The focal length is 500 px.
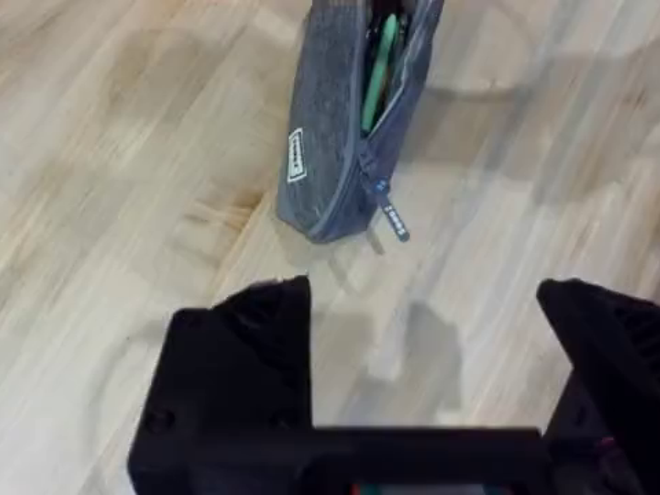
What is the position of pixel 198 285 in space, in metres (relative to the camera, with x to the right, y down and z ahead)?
(-0.103, 0.030, 0.388)

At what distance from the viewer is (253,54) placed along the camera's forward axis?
431 millimetres

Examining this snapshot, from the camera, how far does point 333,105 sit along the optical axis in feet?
1.112

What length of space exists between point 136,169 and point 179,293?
10.7cm

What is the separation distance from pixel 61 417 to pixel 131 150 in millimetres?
210

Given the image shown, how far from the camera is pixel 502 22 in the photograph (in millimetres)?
468

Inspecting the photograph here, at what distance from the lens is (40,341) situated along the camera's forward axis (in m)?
0.365

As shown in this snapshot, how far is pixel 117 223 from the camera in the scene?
389mm

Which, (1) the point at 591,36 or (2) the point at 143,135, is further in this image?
(1) the point at 591,36

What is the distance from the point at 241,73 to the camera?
1.396 feet

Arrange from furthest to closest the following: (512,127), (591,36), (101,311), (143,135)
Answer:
1. (591,36)
2. (512,127)
3. (143,135)
4. (101,311)

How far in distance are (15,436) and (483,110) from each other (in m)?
0.454

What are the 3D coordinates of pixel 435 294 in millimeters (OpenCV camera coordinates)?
(85, 39, 410)

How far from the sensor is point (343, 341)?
394mm

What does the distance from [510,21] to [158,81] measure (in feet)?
1.055

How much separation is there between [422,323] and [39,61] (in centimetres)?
38.0

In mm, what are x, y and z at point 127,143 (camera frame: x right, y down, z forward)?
(-165, -84, 402)

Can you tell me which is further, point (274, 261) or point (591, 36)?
point (591, 36)

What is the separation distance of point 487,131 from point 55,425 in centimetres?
41.8

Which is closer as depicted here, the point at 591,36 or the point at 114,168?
the point at 114,168

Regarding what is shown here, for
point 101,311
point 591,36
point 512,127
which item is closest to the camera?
point 101,311

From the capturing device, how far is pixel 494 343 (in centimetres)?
40.9

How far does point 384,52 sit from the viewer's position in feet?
1.337
